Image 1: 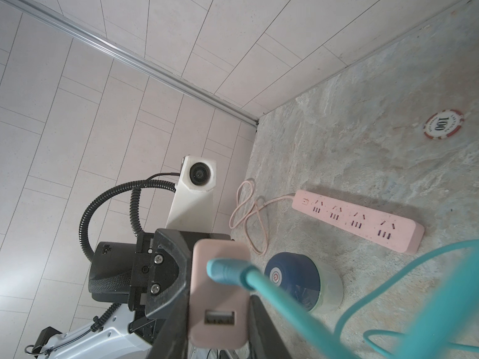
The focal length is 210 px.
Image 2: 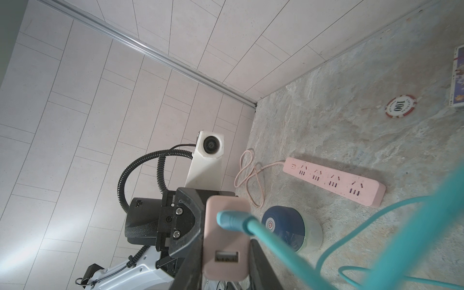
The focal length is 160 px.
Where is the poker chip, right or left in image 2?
right
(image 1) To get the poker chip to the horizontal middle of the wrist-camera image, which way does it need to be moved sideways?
left
